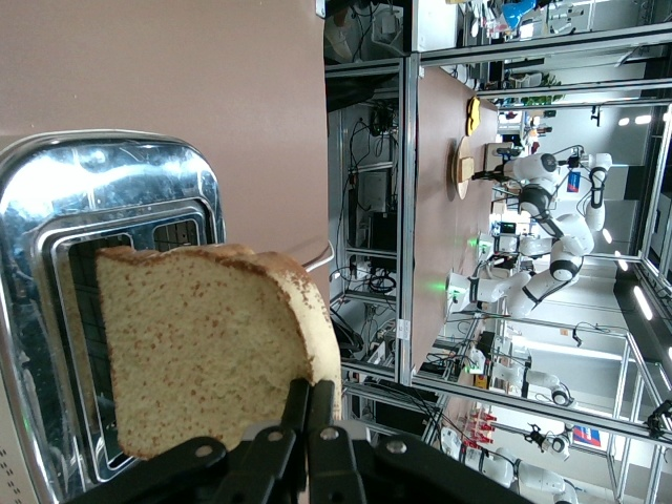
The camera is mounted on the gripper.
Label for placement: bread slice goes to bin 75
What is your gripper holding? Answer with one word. Bread
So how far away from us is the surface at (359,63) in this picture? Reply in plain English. From the viewpoint of this photo, the surface at (359,63) is 141.8 cm away.
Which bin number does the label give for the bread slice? Bin 75
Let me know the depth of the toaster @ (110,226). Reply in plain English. The camera is separated from the toaster @ (110,226) by 22.4 cm.
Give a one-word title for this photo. Toasting
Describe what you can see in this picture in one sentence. A black gripper holds a slice of bread at the slot of a shiny metal toaster on a brownish tabletop, with white robot arms and metal frames in the background.
